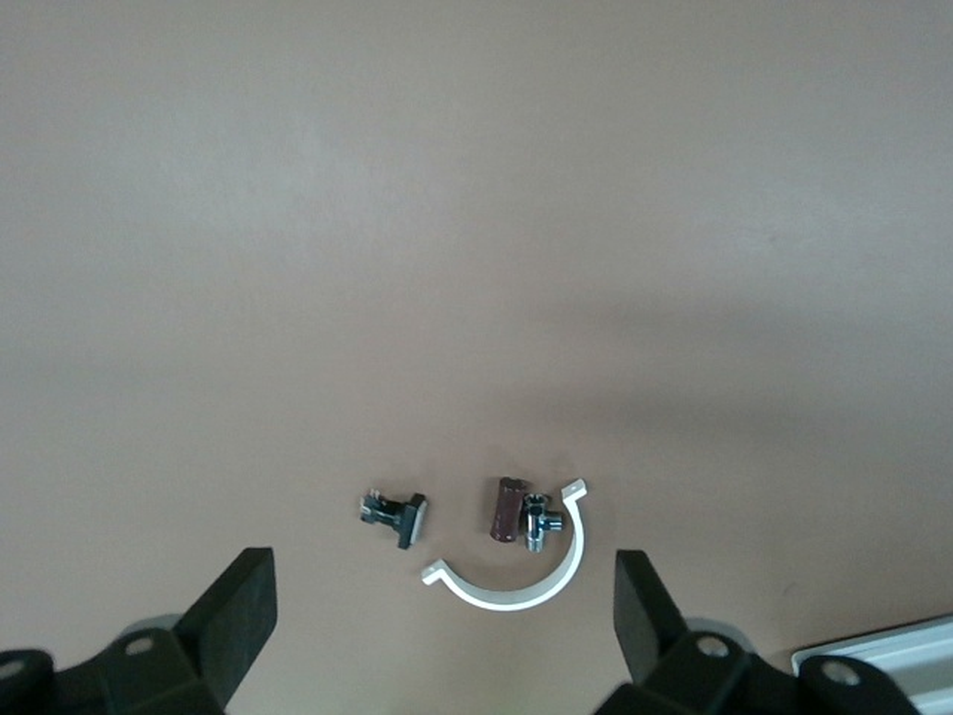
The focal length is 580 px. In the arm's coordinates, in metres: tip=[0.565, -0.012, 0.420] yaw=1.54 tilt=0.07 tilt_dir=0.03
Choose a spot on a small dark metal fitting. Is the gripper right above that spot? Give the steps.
Small dark metal fitting: at (402, 514)
Where the gripper would land: (469, 358)
Error right in the picture ~ -0.072 m
Error up in the picture ~ -0.158 m
Picture right, in the arm's axes = (cos(yaw), sin(yaw)) = (cos(1.54), sin(1.54)) = (0.031, 1.000)
Picture up, in the arm's axes = (-sin(yaw), cos(yaw)) = (-1.000, 0.031)
Move = error right * picture right + error up * picture up = -0.072 * (0.031, 1.000) + (-0.158) * (-1.000, 0.031) = (0.156, -0.077) m
Goal = tip + move = (0.565, -0.012) + (0.156, -0.077) = (0.721, -0.089) m
Distance to move = sqrt(0.156**2 + (-0.077)**2) = 0.174 m
Lined up (within 0.02 m)? 0.174 >= 0.02, so no
